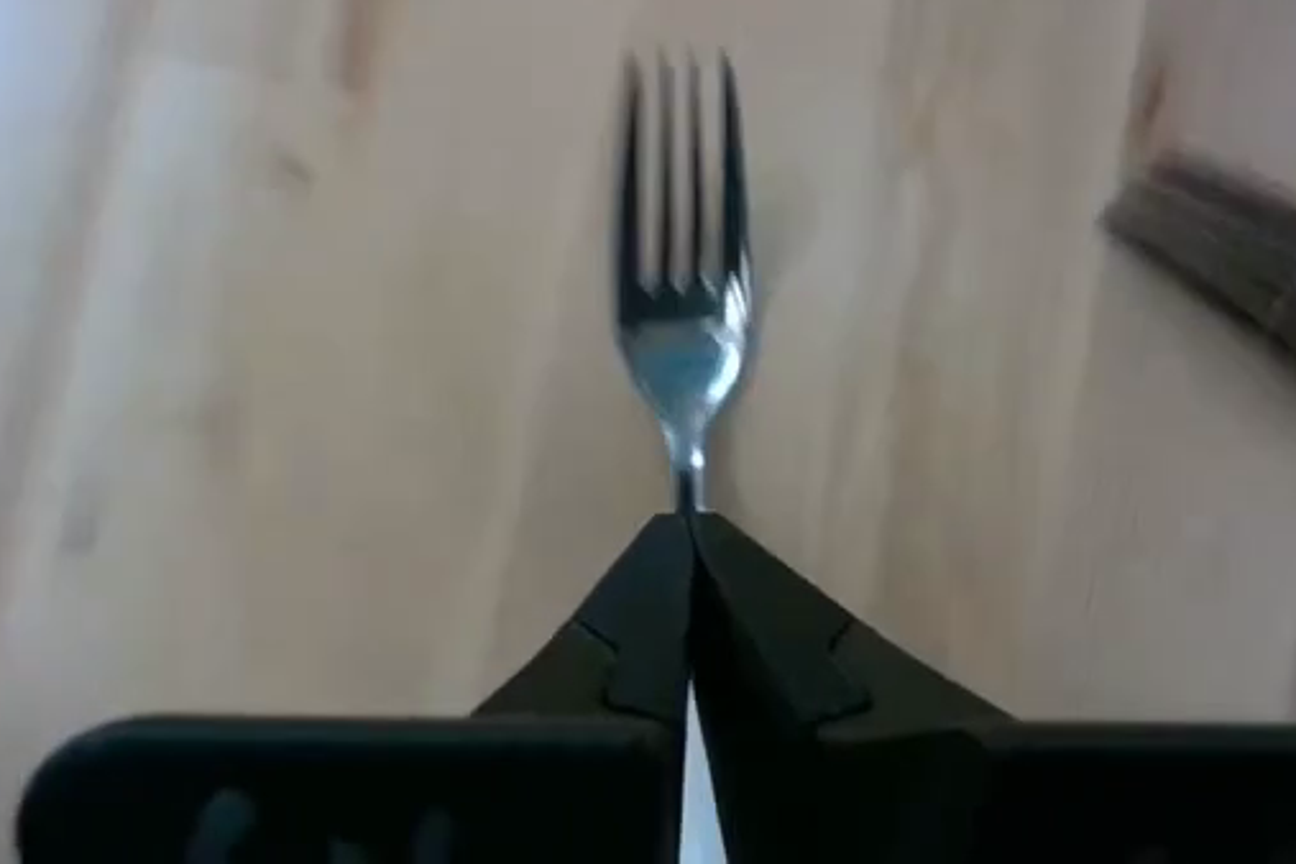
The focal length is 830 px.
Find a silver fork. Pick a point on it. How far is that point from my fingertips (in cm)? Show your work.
Where the fingertips would meet: pixel (695, 556), depth ≈ 11.0 cm
Silver fork: pixel (683, 315), depth ≈ 13.8 cm
Ahead = object depth - fingertip depth = 13.8 - 11.0 = 2.8 cm
Right of the fingertips ≈ 0.1 cm
Down from the fingertips ≈ -3.5 cm
Distance = sqrt(ahead^2 + right^2 + down^2) = sqrt(2.8^2 + 0.1^2 + (-3.5)^2) = 4.5 cm
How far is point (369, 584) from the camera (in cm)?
14.0
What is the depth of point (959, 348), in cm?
13.8
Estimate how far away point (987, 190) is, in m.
0.14
